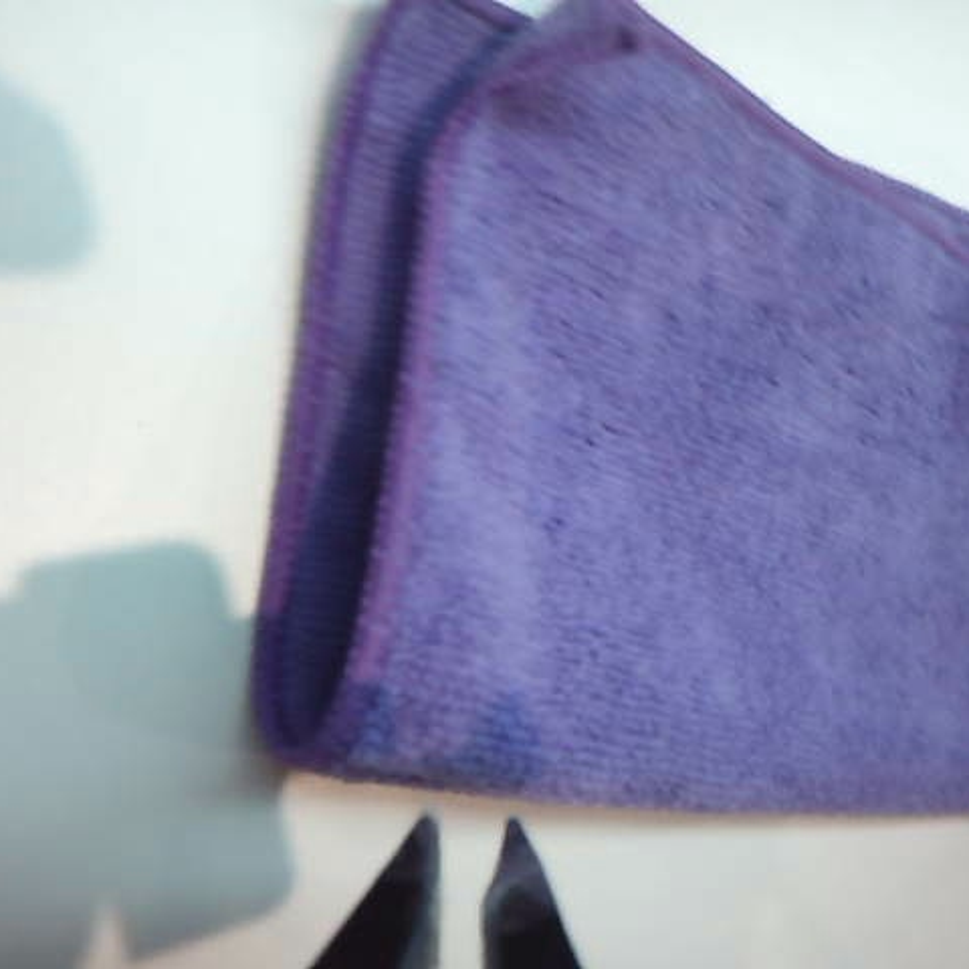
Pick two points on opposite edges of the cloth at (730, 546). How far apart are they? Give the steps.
Real size ≈ 14.1 cm
Endpoints: (715, 810), (757, 99)
Apparent size = √((757 - 715)² + (810 - 99)²) = 712 px
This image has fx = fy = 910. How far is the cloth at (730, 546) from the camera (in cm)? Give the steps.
Depth = focal length · real size / apparent size = 910 · 14.1 / 712 = 18.0 cm
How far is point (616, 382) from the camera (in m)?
0.172
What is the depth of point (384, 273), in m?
0.144
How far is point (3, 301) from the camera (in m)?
0.132
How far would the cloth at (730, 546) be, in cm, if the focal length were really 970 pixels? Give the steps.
Depth = focal length · real size / apparent size = 970 · 14.1 / 712 = 19.2 cm
